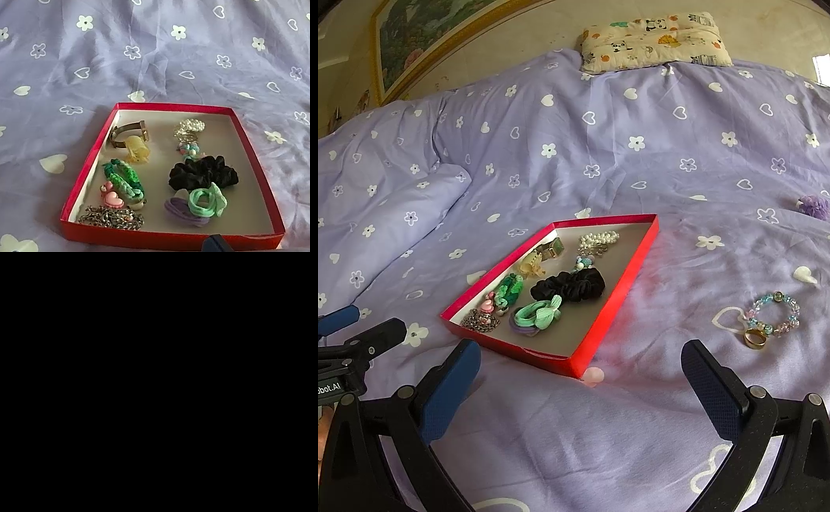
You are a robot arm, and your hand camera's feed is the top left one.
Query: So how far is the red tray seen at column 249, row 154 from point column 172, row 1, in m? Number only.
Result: 0.486
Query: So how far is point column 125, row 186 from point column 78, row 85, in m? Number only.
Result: 0.324
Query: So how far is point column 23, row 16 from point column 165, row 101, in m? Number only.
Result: 0.438
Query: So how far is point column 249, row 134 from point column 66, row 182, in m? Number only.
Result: 0.313
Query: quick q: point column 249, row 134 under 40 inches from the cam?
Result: yes
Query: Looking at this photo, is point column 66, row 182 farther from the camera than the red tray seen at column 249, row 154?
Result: no
